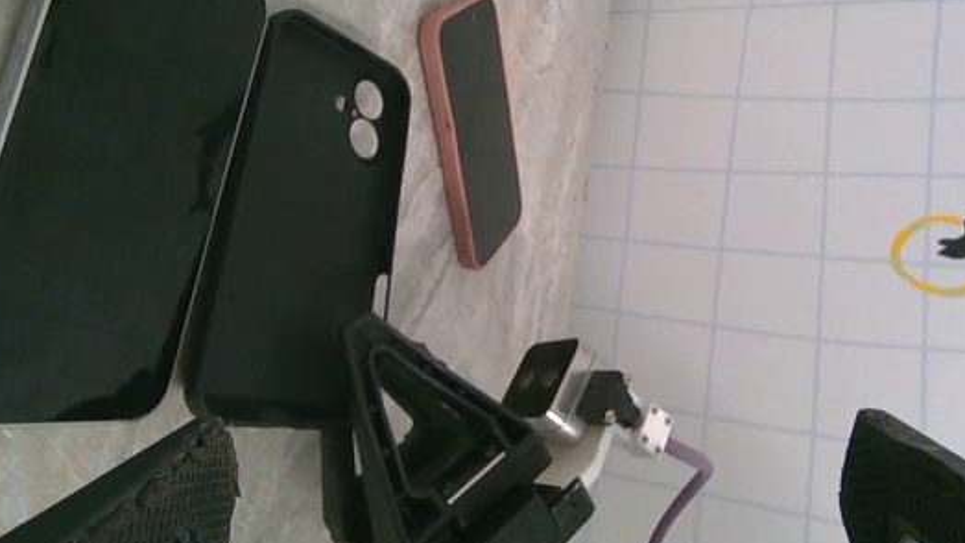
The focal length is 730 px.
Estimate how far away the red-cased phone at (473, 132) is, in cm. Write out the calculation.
Actual size ≈ 15.0 cm
Edge pixels: (452, 1), (494, 252)
Size in pixels = √((494 - 452)² + (252 - 1)²) = 254 px
Depth = focal length · actual size / size in pixels = 730 · 15.0 / 254 = 43.1 cm
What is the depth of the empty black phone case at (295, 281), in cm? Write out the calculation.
Actual size ≈ 15.4 cm
Edge pixels: (259, 425), (355, 43)
Size in pixels = √((355 - 259)² + (425 - 43)²) = 394 px
Depth = focal length · actual size / size in pixels = 730 · 15.4 / 394 = 28.5 cm
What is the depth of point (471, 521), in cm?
24.5
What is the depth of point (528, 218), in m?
0.513
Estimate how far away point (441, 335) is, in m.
0.407
